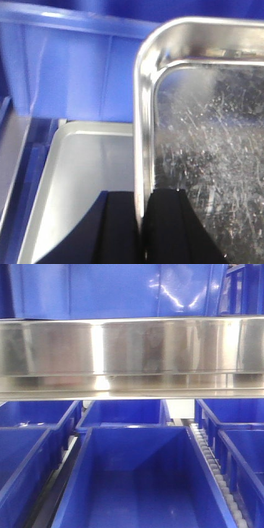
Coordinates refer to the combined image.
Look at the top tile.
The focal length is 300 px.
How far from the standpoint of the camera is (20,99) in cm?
40.7

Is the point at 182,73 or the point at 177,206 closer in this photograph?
the point at 177,206

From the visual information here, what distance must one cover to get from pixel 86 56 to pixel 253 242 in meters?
0.27

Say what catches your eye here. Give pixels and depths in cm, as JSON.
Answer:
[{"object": "blue bin", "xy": [70, 60], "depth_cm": 36.3}, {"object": "scratched silver tray", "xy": [243, 159], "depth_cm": 17.4}]

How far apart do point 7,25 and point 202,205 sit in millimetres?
284

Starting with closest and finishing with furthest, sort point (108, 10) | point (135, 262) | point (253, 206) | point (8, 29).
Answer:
point (135, 262) → point (253, 206) → point (8, 29) → point (108, 10)

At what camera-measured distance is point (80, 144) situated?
0.43 meters

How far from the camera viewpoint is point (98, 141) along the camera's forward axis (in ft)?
1.41

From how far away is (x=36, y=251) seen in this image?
0.32 m

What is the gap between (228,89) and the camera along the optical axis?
18.2 cm

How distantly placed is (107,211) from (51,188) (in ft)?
0.95

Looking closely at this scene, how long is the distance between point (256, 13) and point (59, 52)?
0.48 meters

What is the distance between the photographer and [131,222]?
9.7cm

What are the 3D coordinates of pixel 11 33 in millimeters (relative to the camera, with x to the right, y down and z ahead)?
(-132, -109, 336)

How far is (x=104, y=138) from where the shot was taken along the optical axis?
43.1 centimetres

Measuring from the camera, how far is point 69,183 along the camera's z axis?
38.2 centimetres

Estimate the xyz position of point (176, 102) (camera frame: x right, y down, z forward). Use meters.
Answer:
(0.026, -0.017, 0.178)

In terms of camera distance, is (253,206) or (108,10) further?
(108,10)
